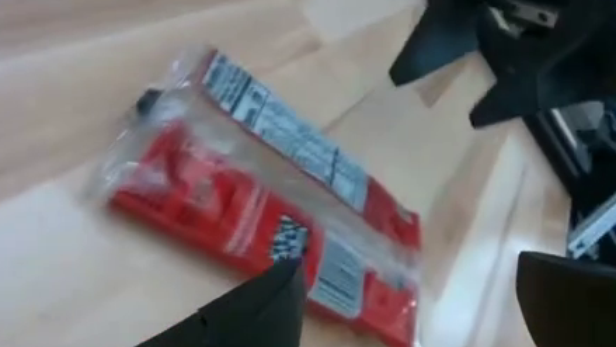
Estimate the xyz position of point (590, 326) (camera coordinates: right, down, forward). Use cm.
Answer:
(4.6, 2.5, 6.7)

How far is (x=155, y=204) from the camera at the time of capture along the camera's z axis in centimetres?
17.8

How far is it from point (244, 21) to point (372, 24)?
144 millimetres

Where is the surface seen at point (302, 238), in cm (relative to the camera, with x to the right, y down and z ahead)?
(-0.2, 3.0, 21.4)

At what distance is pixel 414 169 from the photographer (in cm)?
31.7

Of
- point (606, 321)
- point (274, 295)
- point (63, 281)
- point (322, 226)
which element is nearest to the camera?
point (606, 321)

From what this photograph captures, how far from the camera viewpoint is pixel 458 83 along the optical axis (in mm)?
433

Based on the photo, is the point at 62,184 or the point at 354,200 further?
the point at 354,200

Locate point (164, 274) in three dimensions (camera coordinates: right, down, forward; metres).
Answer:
(-0.052, 0.038, 0.175)

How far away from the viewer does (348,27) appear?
0.34 metres

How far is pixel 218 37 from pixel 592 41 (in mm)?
189

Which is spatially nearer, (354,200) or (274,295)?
(274,295)

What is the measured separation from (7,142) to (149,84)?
0.06 meters

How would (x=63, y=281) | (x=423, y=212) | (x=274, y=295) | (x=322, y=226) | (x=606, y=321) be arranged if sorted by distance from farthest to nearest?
(x=423, y=212)
(x=322, y=226)
(x=63, y=281)
(x=274, y=295)
(x=606, y=321)

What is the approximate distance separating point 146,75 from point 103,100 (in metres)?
0.03

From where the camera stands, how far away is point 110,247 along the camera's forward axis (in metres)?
0.17

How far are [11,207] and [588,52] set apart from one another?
0.824 ft

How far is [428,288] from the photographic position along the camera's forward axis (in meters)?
0.27

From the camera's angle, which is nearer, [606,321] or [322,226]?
[606,321]

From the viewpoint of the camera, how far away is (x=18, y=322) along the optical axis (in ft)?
0.47

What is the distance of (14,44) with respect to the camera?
17.8cm

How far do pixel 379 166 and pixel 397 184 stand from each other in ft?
0.06

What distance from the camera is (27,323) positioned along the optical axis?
0.469 ft
